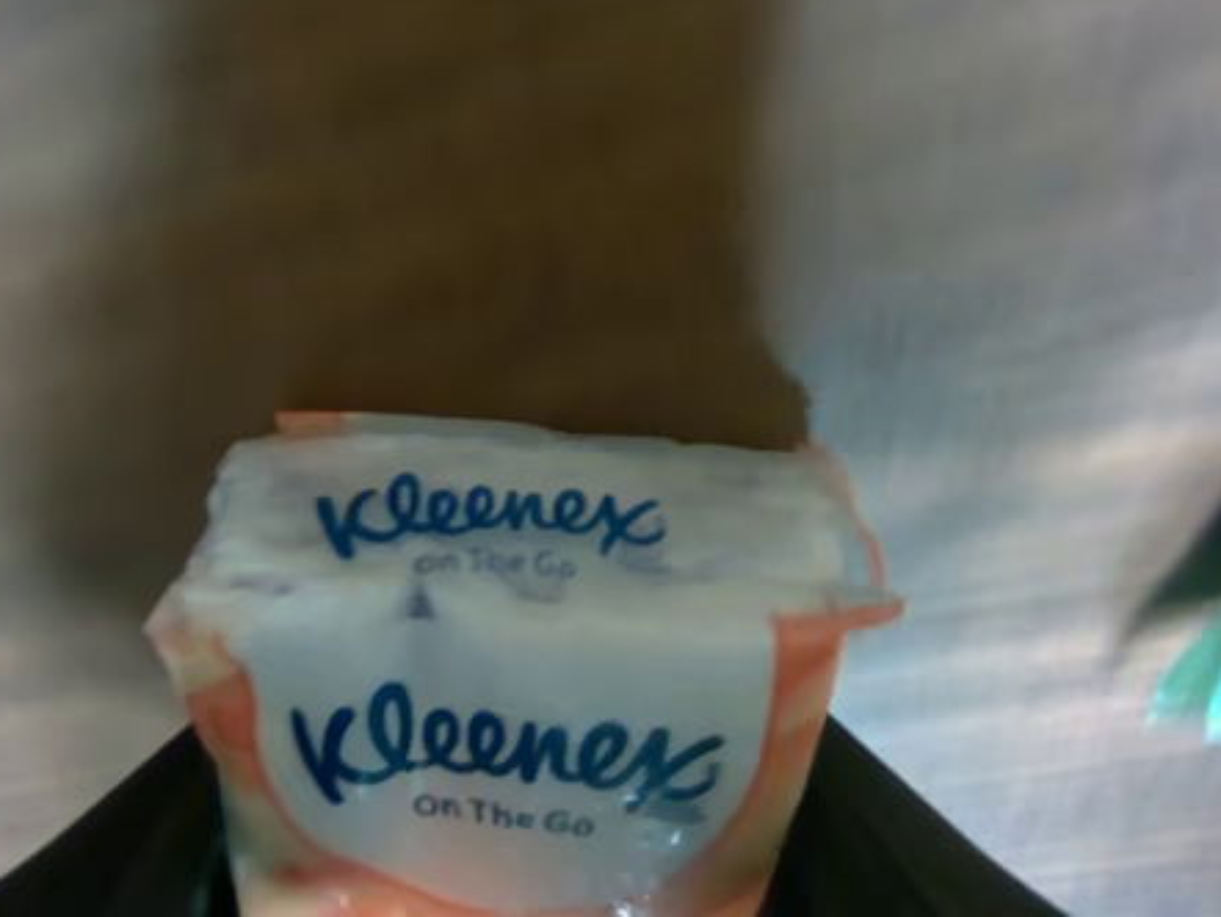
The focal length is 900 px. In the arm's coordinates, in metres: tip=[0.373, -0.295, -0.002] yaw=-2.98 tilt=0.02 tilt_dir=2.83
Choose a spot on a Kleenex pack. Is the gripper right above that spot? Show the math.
Kleenex pack: at (523, 697)
Going straight down, the gripper lands at: (487, 718)
Error right in the picture ≈ 0.002 m
Error up in the picture ≈ 0.027 m
Picture right, in the arm's axes = (cos(yaw), sin(yaw)) = (cos(-2.98), sin(-2.98)) = (-0.987, -0.161)
Picture up, in the arm's axes = (-sin(yaw), cos(yaw)) = (0.161, -0.987)
Move = error right × picture right + error up × picture up = 0.002 × (-0.987, -0.161) + 0.027 × (0.161, -0.987) = (0.002, -0.027) m
Goal = tip + move = (0.373, -0.295) + (0.002, -0.027) = (0.375, -0.322) m
Length of the move = √(0.002² + (-0.027)²) = 0.027 m
Lined up (within 0.02 m)? 0.027 ≥ 0.02, so no
